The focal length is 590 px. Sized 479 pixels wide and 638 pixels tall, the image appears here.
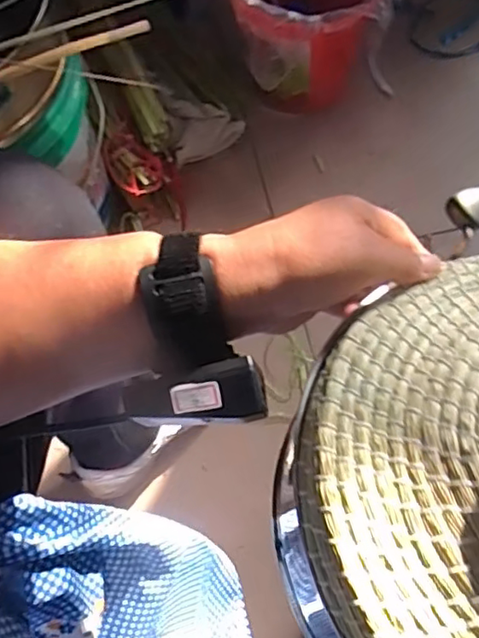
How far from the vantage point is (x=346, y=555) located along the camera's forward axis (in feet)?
0.778

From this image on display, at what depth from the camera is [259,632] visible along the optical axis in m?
0.675

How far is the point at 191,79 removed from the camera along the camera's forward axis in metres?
1.139

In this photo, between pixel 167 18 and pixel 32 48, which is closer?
pixel 32 48

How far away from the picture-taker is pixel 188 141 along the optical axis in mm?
943

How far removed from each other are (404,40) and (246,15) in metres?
0.353

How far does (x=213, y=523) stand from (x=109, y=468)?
0.510 ft

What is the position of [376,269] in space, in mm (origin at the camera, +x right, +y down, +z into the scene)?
(71, -25, 302)

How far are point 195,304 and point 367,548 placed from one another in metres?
0.136

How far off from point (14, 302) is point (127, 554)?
281 millimetres

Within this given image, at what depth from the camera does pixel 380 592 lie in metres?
0.228

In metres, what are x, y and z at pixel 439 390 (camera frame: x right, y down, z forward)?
(0.095, 0.034, 0.274)

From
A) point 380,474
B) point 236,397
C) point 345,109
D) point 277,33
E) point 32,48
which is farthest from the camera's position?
point 345,109

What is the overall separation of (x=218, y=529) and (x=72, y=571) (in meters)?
0.321

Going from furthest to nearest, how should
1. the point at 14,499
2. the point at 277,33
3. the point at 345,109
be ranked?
the point at 345,109
the point at 277,33
the point at 14,499

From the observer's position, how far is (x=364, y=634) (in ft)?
0.748

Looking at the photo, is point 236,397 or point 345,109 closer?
point 236,397

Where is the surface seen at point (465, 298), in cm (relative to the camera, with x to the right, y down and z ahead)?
(12.4, -1.1, 31.8)

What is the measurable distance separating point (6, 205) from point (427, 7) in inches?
39.11

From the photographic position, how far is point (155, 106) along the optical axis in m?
0.966

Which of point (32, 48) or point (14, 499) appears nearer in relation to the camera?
point (14, 499)

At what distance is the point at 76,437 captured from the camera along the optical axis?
0.620 meters

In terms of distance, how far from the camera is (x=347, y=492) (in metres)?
0.251
